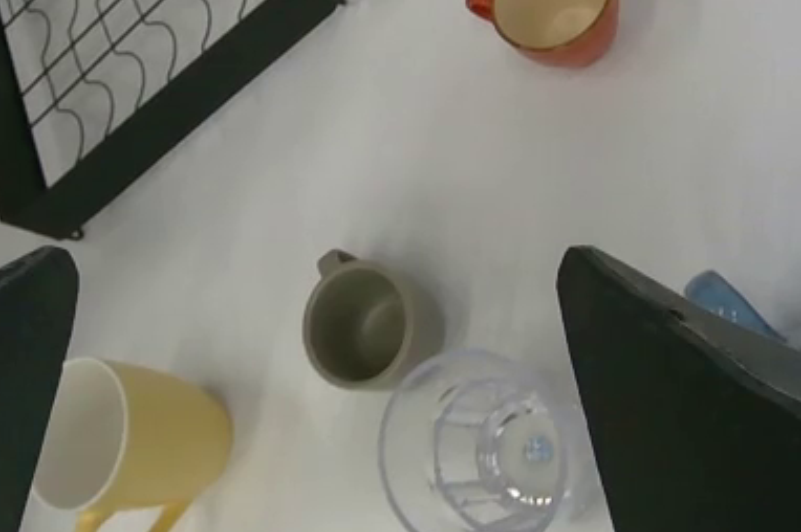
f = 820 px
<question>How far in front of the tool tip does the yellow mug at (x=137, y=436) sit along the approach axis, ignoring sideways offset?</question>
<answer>8.0 cm.</answer>
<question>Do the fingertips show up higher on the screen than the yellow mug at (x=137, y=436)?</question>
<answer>Yes.</answer>
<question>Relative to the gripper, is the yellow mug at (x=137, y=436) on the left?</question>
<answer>Yes.</answer>
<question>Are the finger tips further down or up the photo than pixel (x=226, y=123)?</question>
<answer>Down.</answer>
